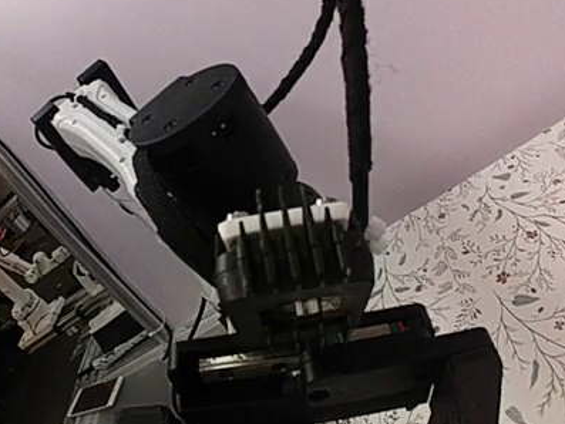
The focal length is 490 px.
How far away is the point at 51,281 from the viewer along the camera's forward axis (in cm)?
133.3

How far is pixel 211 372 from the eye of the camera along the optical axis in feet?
0.595

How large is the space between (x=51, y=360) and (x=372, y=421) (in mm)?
3039

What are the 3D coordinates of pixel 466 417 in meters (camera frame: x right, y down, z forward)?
(0.065, 0.070, 0.150)

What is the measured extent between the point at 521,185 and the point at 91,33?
661 millimetres

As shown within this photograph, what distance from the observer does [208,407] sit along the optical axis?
181 mm

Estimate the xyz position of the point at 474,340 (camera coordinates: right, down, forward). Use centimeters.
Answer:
(7.2, 4.7, 16.7)

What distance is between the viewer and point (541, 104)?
0.749 meters

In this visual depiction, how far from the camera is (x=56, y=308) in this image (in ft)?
4.373

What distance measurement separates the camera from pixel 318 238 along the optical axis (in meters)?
0.117

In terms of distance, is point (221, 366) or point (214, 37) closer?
point (221, 366)

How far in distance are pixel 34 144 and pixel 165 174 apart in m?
0.615

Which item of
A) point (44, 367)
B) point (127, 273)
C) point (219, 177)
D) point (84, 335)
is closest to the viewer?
point (219, 177)

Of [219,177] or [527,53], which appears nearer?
[219,177]

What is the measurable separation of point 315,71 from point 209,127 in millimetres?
542

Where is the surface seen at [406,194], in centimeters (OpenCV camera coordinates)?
(20.8, -3.1, 80.3)

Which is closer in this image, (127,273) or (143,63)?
(143,63)

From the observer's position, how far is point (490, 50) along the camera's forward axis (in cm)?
70.5

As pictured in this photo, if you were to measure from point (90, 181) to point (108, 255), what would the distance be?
35.2 centimetres

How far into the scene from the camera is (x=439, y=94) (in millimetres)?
732

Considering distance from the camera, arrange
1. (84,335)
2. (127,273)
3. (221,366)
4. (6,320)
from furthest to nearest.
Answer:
1. (6,320)
2. (84,335)
3. (127,273)
4. (221,366)

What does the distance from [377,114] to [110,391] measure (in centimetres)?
69.4

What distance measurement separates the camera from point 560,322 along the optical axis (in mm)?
445
